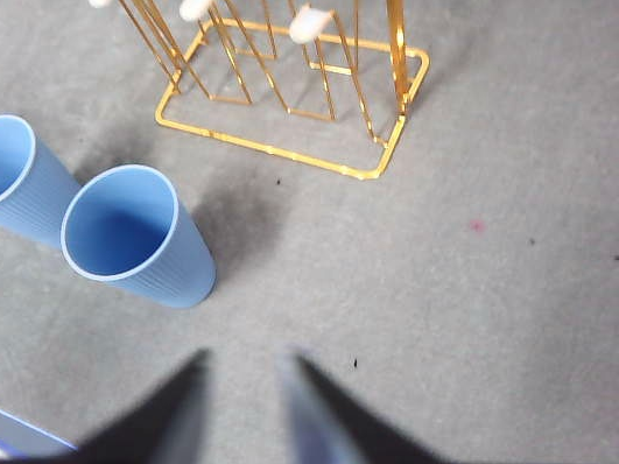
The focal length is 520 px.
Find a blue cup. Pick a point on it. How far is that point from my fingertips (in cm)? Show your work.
Where the fingertips would meet: at (254, 359), depth ≈ 13.4 cm
Blue cup: at (131, 237), depth ≈ 39.3 cm
Ahead = object depth − fingertip depth = 39.3 − 13.4 = 25.9 cm
Right of the fingertips ≈ -9.3 cm
Down from the fingertips ≈ -4.2 cm
Straight-line distance = √(ahead² + right² + down²) = √(25.9² + (-9.3)² + (-4.2)²) = 27.8 cm
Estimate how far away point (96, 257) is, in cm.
35.7
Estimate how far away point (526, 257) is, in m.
0.36
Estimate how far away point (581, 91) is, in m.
0.40
